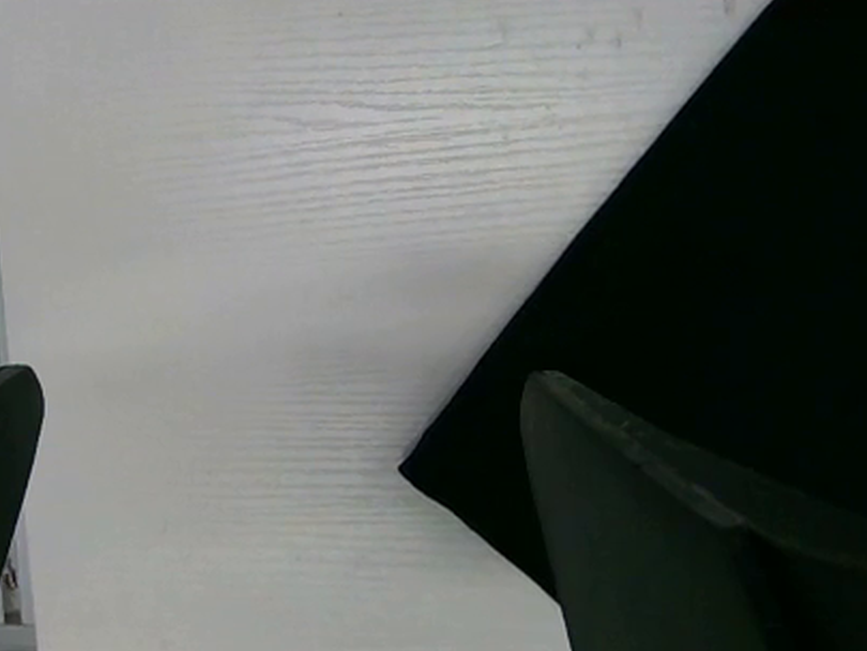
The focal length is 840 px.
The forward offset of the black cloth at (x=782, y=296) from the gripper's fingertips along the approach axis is 9.6 cm.
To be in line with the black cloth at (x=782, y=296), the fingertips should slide 16.5 cm right.
